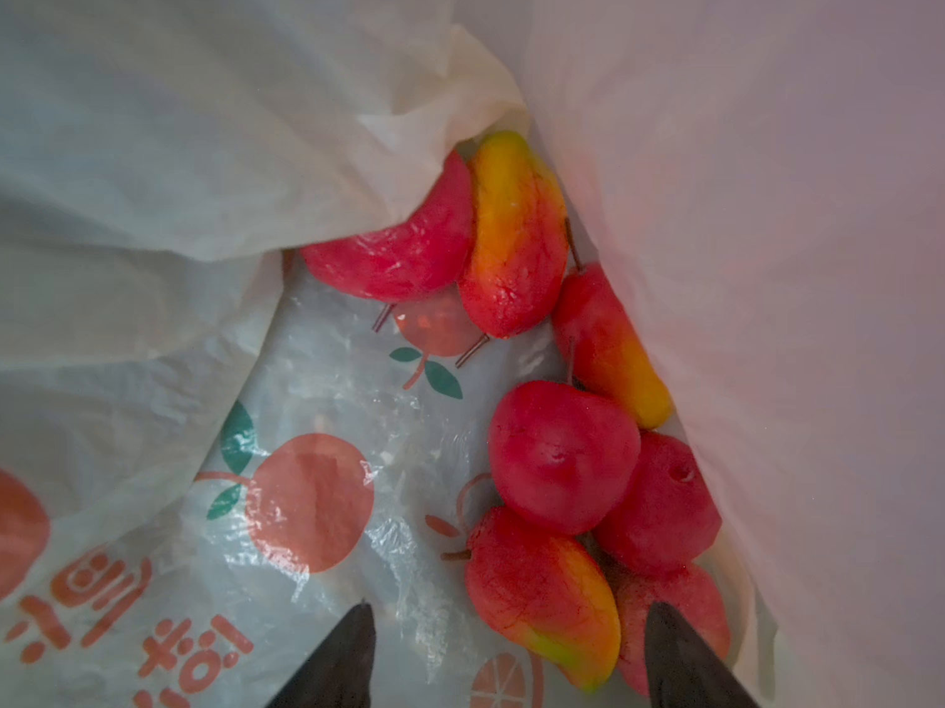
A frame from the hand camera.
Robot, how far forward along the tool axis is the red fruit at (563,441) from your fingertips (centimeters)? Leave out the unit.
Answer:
6.3
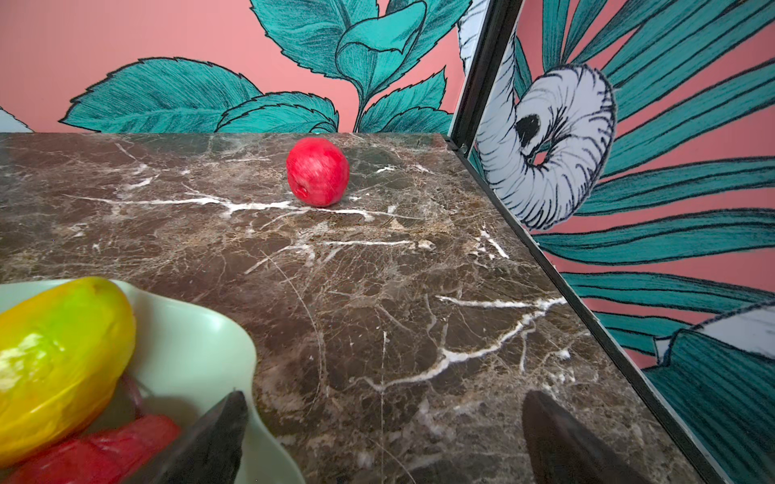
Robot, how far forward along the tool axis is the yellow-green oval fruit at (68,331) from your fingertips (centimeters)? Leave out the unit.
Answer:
1.3
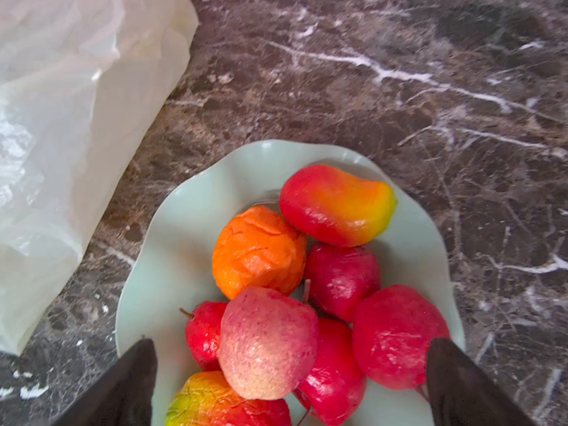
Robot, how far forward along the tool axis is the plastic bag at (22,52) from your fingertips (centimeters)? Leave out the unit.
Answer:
12.7
